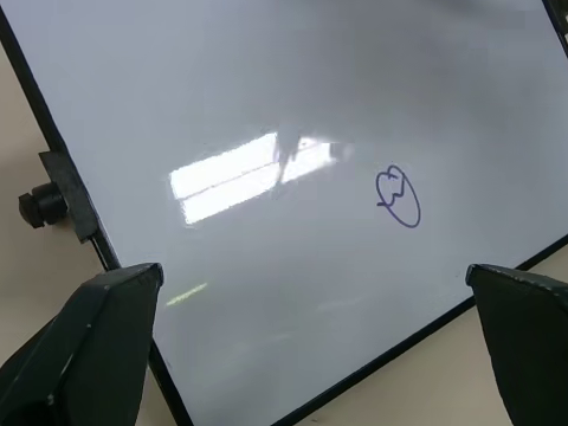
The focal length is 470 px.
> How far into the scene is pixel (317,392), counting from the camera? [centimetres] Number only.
17.8
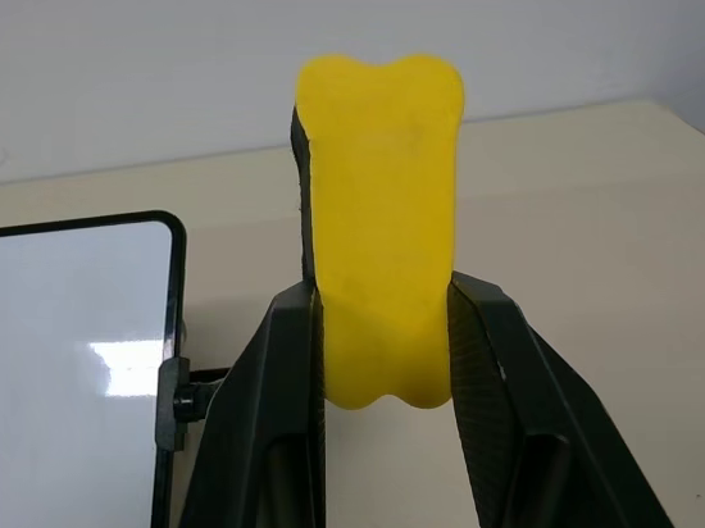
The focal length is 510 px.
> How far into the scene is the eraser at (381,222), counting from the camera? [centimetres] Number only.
9.2
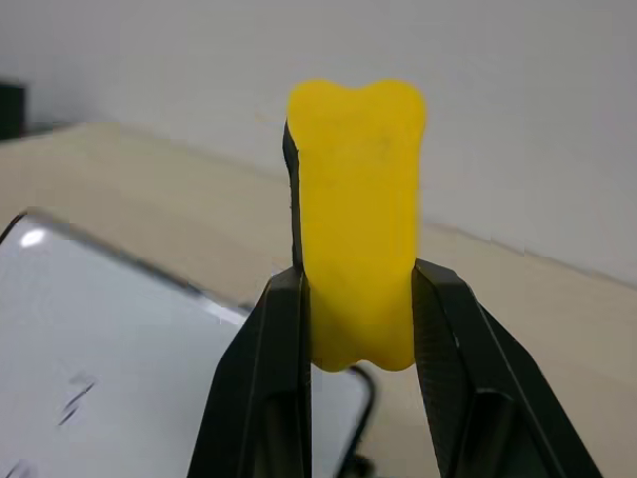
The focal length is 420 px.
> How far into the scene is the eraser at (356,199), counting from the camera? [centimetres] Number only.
9.3
